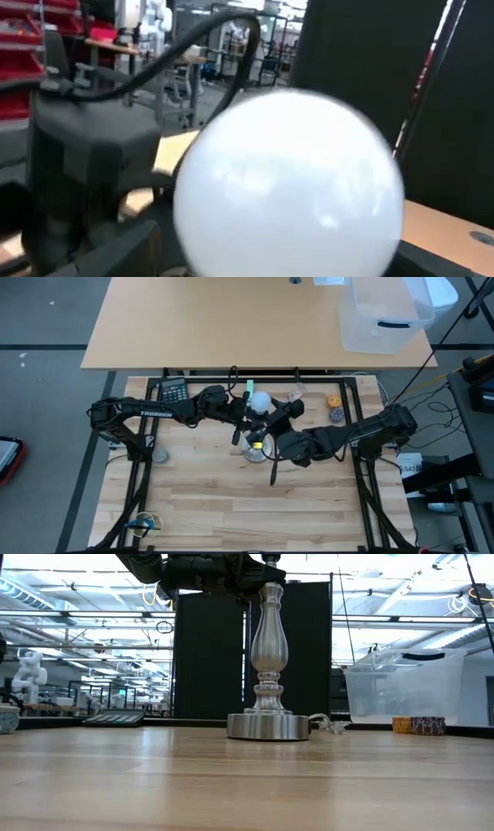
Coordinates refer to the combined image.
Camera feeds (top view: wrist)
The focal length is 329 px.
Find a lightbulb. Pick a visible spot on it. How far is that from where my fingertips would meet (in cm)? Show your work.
Where the fingertips would meet: at (262, 236), depth ≈ 10.9 cm
Lightbulb: at (288, 199), depth ≈ 6.7 cm
Ahead = object depth − fingertip depth = 6.7 − 10.9 = -4.2 cm
Right of the fingertips ≈ 0.1 cm
Down from the fingertips ≈ -1.5 cm
Distance = √(ahead² + right² + down²) = √((-4.2)² + 0.1² + (-1.5)²) = 4.5 cm
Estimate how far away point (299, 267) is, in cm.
6.8
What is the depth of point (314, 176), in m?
0.07
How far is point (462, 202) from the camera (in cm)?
103.9
